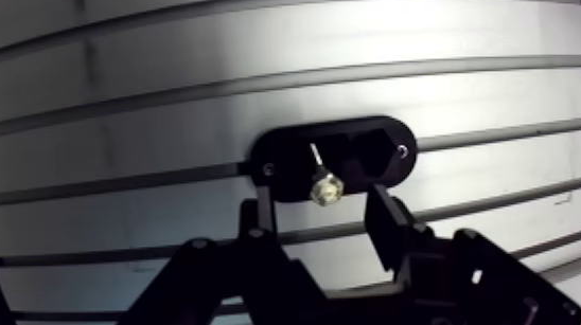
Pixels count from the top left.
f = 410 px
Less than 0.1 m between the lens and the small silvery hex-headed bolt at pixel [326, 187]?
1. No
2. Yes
1
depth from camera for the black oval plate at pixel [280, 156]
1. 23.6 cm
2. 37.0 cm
1
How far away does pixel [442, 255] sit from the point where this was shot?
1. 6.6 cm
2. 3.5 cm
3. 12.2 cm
3
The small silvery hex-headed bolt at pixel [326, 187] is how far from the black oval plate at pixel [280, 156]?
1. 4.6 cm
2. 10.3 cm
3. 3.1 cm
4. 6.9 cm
1
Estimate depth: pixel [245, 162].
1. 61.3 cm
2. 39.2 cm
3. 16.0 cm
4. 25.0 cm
4
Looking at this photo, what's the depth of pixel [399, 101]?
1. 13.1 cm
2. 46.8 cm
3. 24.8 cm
3
